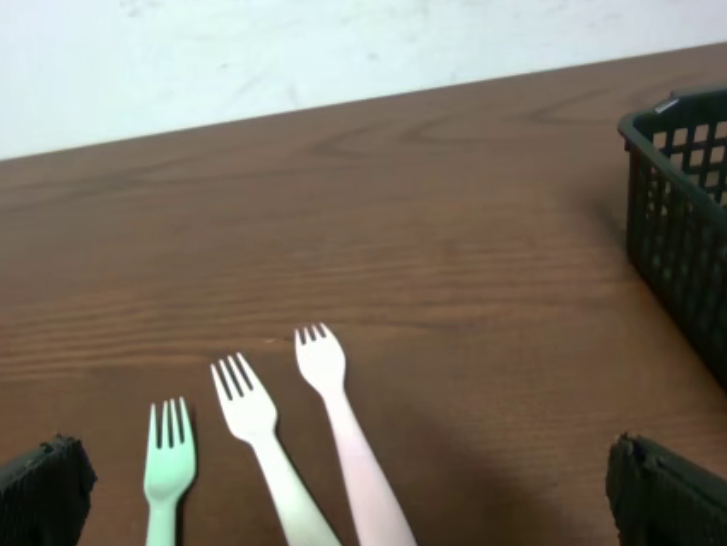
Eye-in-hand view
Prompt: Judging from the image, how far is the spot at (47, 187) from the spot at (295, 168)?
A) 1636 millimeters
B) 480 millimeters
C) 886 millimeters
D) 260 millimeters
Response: D

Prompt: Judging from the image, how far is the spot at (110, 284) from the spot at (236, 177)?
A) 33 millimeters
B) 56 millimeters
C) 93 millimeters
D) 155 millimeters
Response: D

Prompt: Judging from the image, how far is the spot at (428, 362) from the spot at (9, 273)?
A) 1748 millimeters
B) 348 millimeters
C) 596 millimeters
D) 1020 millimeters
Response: B

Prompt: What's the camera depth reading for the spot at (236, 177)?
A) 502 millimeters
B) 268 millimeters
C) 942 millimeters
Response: A

